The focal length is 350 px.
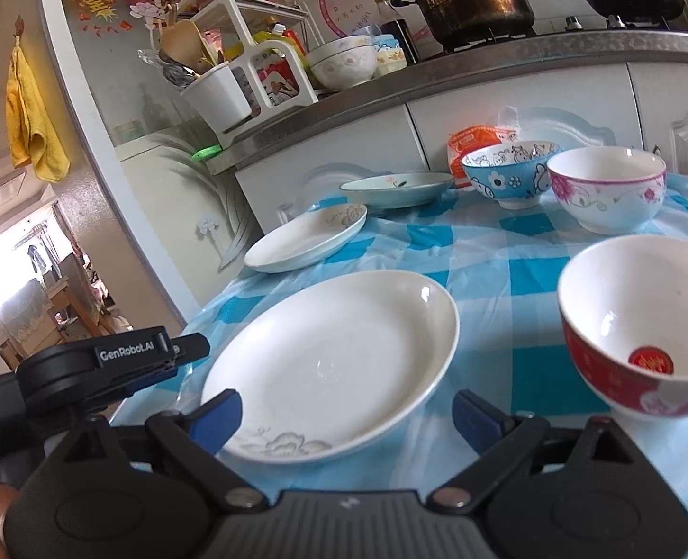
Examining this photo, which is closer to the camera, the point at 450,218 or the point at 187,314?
the point at 450,218

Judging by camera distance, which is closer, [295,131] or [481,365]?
[481,365]

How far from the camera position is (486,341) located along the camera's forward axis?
198 mm

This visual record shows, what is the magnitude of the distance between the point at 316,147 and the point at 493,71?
0.324 m

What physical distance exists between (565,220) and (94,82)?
0.757m

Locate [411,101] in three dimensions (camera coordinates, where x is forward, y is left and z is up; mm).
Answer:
(487, -101, 276)

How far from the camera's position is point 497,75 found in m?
0.413

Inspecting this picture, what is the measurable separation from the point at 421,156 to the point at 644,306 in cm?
45.3

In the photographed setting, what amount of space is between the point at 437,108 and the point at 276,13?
462 mm

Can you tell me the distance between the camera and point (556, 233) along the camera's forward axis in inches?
10.60

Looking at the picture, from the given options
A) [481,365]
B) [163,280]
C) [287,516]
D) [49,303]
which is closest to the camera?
[287,516]

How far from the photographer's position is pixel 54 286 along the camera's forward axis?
1.914 m

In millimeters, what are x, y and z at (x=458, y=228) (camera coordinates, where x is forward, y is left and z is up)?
(344, -116, 54)

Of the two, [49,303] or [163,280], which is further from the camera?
[49,303]

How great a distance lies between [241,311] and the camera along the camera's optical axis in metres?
0.359

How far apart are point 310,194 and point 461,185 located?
0.974 feet

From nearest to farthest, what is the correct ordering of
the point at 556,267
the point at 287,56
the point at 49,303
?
the point at 556,267, the point at 287,56, the point at 49,303

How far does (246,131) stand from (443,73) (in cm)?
36.4

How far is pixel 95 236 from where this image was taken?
1.832 feet

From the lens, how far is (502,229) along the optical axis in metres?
0.309

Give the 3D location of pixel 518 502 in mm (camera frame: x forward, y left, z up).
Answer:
(46, -30, -38)

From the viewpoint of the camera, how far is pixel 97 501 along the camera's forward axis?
4.1 cm

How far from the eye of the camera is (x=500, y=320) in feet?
0.682
